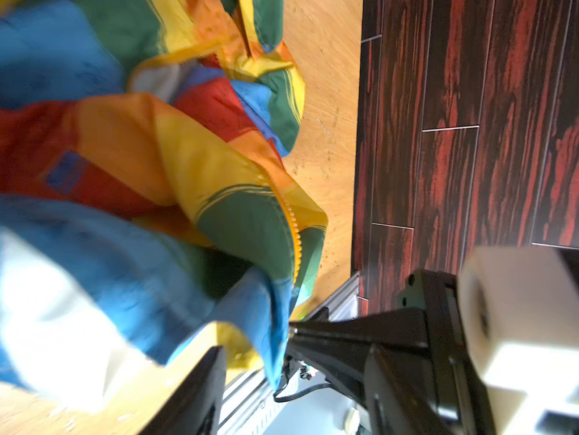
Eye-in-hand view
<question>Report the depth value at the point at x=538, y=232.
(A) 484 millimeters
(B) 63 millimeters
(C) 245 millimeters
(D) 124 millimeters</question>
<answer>(A) 484 millimeters</answer>
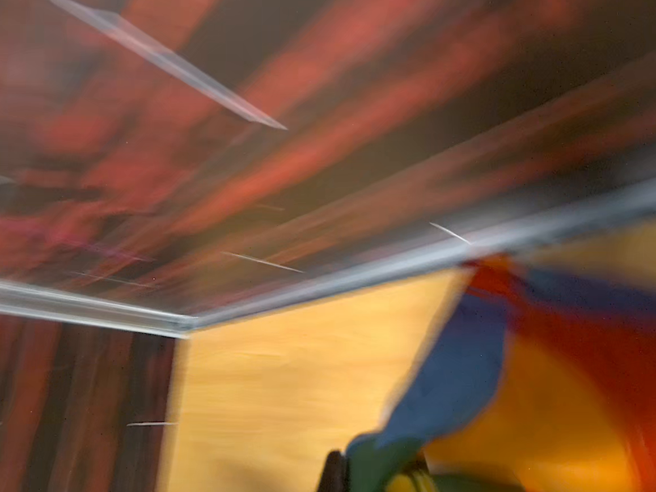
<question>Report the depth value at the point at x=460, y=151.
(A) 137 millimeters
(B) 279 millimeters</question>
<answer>(B) 279 millimeters</answer>
